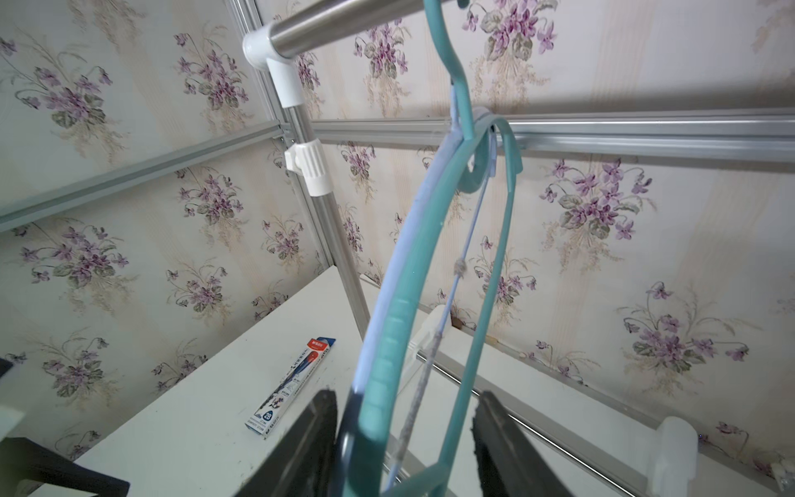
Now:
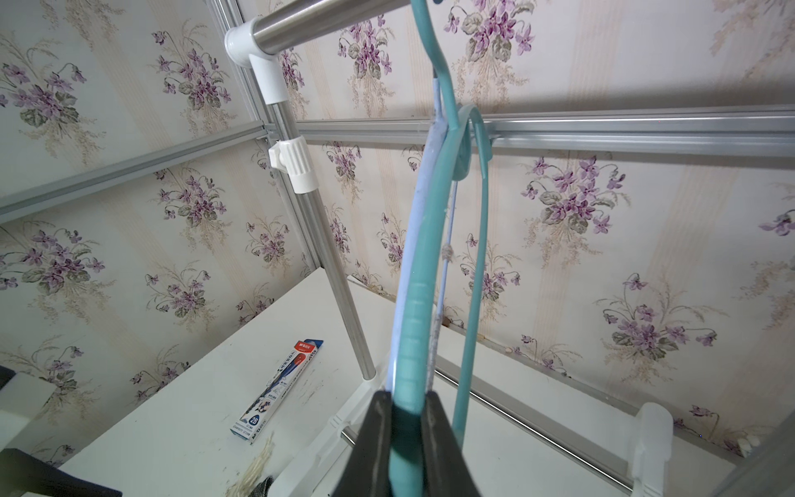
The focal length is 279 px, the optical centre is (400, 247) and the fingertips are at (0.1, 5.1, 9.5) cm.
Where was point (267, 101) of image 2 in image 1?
[284, 104]
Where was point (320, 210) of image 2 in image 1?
[334, 210]
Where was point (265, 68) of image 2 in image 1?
[282, 71]
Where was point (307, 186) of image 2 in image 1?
[322, 190]
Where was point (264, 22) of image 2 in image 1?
[282, 26]
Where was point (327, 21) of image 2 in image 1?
[344, 26]
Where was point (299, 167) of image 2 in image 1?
[315, 169]
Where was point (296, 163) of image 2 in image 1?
[311, 166]
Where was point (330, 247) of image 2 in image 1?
[343, 247]
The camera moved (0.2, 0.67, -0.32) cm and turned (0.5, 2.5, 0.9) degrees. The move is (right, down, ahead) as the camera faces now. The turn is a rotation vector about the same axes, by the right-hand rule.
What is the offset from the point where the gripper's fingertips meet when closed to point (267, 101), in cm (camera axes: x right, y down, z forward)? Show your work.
Same point in image 1: (284, 104)
Lens distortion: small
With the camera's turn undone = (284, 104) rotated by (-0.5, -2.5, -0.9) degrees = (268, 106)
Shift in y = 106 − 101 = 5 px, too small to triangulate
Depth ≈ 24.9 cm
Right of the camera ≈ -11.9 cm
Down from the camera ≈ -12.1 cm
From the fingertips = (right, down, depth) − fingertips = (-11.9, -12.1, 24.9) − (0.1, 5.1, 9.5) = (-12.0, -17.2, 15.4) cm
Between the fingers? no
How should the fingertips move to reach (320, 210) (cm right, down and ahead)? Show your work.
Same point in image 1: (334, 210)
Lens distortion: small
With the camera's turn undone = (334, 210) rotated by (-0.5, -2.5, -0.9) degrees = (321, 213)
Shift in y = 213 − 210 = 3 px, too small to triangulate
Depth ≈ 30.9 cm
Right of the camera ≈ -8.8 cm
Down from the camera ≈ -3.8 cm
From the fingertips = (right, down, depth) − fingertips = (-8.8, -3.8, 30.9) − (0.1, 5.1, 9.5) = (-8.9, -8.9, 21.4) cm
Between the fingers? no
